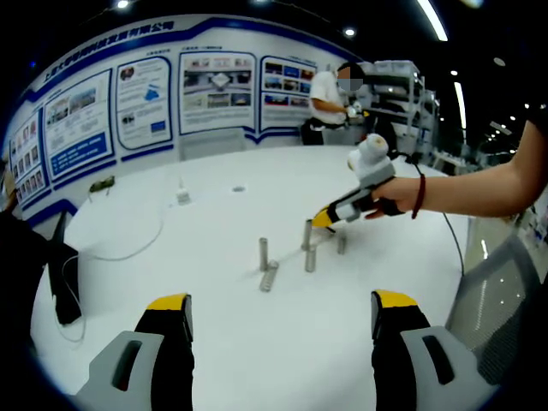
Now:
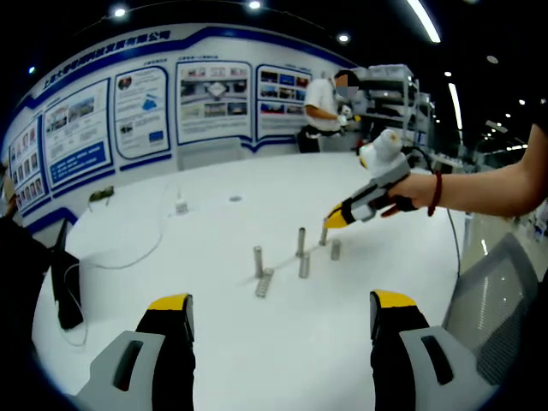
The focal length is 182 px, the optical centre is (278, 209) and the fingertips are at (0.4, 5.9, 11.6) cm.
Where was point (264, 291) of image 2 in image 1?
[269, 285]
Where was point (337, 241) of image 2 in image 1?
[343, 234]
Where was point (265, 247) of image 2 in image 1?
[270, 238]
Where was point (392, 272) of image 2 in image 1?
[397, 269]
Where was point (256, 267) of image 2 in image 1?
[261, 259]
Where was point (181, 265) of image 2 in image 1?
[182, 257]
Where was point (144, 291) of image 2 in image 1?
[144, 284]
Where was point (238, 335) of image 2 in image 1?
[241, 330]
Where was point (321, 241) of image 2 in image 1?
[328, 233]
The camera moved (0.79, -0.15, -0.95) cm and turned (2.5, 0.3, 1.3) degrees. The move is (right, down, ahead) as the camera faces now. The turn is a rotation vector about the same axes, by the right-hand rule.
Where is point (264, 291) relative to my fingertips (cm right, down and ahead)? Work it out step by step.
Match in image 1: (269, 285)
Lens distortion: small
With the camera's turn undone = (269, 285) rotated by (-2.5, -0.3, -1.3) degrees = (270, 295)
Shift in x = 270 - 264 = 6 px, too small to triangulate
Estimated depth ≈ 25.1 cm
Right of the camera ≈ -2.0 cm
Down from the camera ≈ 12.1 cm
Offset = (right, down, depth) - fingertips = (-2.0, 12.1, 25.1) - (0.4, 5.9, 11.6) = (-2.4, 6.2, 13.5) cm
Between the fingers? no
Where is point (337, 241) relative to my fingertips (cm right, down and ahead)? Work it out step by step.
Match in image 1: (343, 234)
Lens distortion: small
With the camera's turn undone = (343, 234) rotated by (-2.5, -0.3, -1.3) degrees = (343, 241)
Shift in x = 343 - 337 = 6 px, too small to triangulate
Estimated depth ≈ 35.1 cm
Right of the camera ≈ 12.1 cm
Down from the camera ≈ 6.3 cm
Offset = (right, down, depth) - fingertips = (12.1, 6.3, 35.1) - (0.4, 5.9, 11.6) = (11.7, 0.4, 23.5) cm
Between the fingers? no
